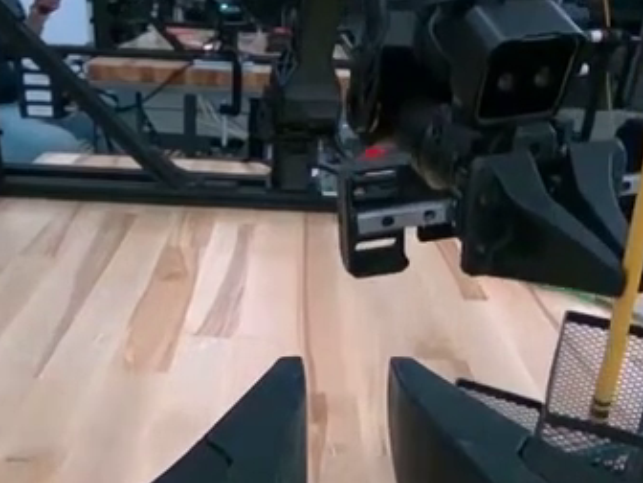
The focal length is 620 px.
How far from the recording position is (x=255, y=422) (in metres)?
0.078

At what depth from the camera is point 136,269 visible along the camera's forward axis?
57.3 centimetres

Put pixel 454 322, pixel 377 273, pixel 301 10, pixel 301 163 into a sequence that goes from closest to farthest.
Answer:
pixel 377 273 → pixel 454 322 → pixel 301 10 → pixel 301 163

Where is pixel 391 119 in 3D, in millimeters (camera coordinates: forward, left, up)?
(406, -44, 77)

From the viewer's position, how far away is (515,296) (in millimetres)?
573

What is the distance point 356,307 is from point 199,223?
0.234 metres

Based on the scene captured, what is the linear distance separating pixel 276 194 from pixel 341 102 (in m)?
0.134

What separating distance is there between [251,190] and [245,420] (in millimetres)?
670

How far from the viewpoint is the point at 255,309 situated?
1.698ft

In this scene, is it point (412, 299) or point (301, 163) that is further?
point (301, 163)

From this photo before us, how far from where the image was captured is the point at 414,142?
37.4 centimetres

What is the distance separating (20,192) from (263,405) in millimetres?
726

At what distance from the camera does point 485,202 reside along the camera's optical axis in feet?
0.939

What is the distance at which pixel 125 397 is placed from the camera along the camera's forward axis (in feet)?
1.314

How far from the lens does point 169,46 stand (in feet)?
6.179

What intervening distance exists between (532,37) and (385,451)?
0.790 ft

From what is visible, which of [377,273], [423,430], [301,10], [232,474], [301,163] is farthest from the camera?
[301,163]

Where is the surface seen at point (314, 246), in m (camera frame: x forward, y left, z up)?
(0.649, 0.007, -0.006)

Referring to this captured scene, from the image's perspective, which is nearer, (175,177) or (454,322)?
(454,322)

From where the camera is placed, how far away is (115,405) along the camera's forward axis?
39.2 cm

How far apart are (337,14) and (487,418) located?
0.581 metres

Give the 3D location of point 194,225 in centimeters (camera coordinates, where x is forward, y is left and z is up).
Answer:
(67.6, 13.8, 1.7)

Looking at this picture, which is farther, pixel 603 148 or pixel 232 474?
pixel 603 148
